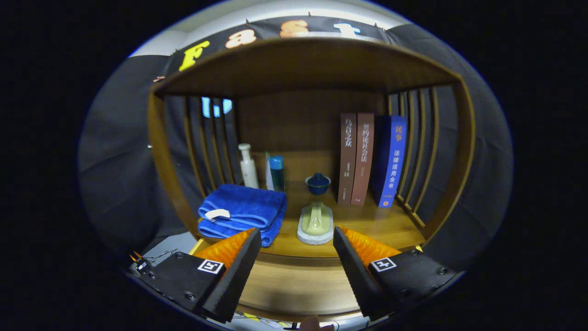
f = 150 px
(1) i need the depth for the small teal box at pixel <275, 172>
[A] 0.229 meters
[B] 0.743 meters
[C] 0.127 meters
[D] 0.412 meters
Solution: [D] 0.412 meters
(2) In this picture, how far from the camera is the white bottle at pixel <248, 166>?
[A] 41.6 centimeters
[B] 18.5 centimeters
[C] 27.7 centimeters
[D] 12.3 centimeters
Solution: [A] 41.6 centimeters
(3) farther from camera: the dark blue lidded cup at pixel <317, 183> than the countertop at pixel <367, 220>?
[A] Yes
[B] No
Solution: [A] Yes
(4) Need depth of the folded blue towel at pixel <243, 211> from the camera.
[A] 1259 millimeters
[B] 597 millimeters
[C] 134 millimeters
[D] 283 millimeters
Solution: [D] 283 millimeters
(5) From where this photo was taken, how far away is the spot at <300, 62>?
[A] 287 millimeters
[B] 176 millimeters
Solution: [B] 176 millimeters
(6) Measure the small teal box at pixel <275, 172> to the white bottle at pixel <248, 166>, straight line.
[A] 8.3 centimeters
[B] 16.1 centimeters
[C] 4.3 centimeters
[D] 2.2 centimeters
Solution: [A] 8.3 centimeters
